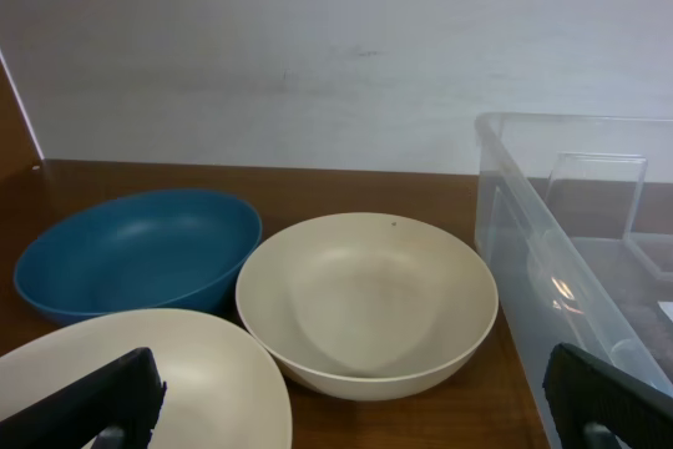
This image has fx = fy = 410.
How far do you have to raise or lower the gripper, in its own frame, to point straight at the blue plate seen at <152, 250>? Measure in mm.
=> 139 down
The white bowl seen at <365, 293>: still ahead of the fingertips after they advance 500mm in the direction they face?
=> No
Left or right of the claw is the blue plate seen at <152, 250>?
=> left
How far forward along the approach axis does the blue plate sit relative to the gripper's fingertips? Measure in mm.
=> 300
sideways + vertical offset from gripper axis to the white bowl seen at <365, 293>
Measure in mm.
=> 7 right, 147 down
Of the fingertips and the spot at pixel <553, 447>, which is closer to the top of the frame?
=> The fingertips
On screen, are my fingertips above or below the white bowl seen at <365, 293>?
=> Below
